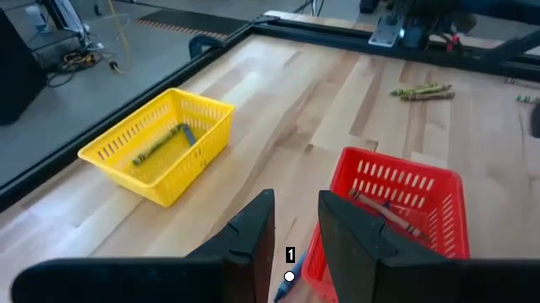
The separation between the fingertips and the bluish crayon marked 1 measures 17 cm.
